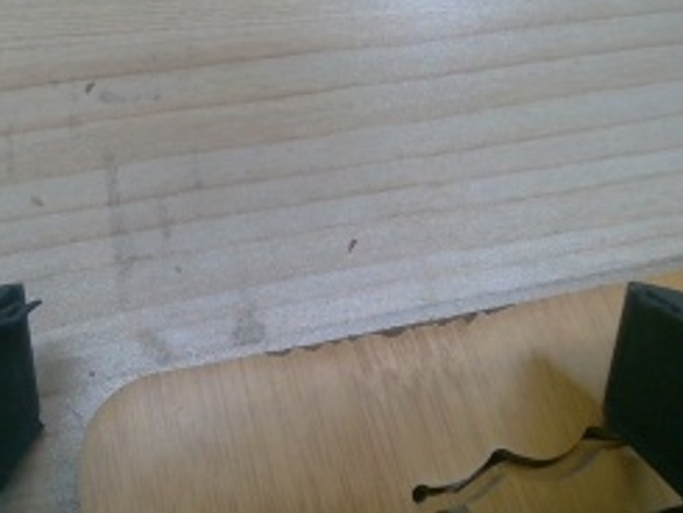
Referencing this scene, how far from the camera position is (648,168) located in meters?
0.141

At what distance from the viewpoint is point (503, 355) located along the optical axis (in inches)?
4.11

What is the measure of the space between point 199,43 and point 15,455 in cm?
9.4

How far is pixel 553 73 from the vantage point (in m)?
0.149

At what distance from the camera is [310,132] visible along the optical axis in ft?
0.418

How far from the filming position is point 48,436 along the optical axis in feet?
0.299

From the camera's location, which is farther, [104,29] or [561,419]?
[104,29]

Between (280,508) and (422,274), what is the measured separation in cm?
5.2

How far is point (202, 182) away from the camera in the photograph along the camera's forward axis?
11.7 centimetres

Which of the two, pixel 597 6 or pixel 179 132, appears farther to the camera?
pixel 597 6

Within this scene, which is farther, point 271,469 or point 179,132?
point 179,132

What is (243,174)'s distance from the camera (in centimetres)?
12.0

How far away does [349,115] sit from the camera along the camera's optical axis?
0.131 meters

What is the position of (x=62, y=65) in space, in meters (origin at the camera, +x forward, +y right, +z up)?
(0.122, -0.059, 0.041)

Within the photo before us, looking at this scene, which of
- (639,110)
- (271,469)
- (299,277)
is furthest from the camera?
(639,110)

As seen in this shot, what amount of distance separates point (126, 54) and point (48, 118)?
23 millimetres

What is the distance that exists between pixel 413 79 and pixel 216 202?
0.055m

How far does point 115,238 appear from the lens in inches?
4.25

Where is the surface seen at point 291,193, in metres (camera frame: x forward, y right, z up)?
(0.120, -0.010, 0.012)

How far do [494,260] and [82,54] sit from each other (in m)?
0.096

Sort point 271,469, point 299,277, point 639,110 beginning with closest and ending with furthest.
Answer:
point 271,469 → point 299,277 → point 639,110

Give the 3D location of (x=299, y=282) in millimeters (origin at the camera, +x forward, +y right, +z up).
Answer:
(112, -8, -5)

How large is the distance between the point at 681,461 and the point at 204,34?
117 millimetres
